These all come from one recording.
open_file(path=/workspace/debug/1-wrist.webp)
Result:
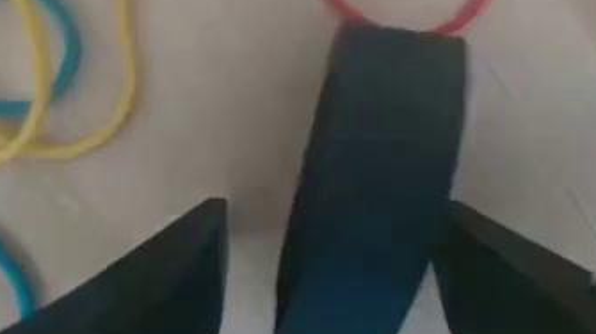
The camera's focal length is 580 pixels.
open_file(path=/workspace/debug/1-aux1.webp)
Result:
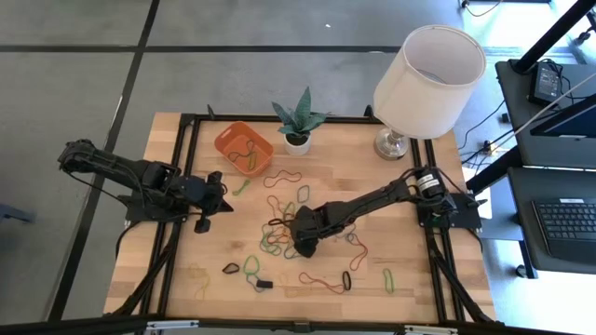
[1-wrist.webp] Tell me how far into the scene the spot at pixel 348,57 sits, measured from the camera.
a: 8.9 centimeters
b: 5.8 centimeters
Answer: a
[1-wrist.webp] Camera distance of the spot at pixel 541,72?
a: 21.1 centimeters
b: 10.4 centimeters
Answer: b
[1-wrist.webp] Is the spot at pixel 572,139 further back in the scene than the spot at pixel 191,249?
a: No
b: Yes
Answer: b
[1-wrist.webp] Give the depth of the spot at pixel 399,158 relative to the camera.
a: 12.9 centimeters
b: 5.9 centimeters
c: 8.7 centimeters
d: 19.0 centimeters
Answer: c
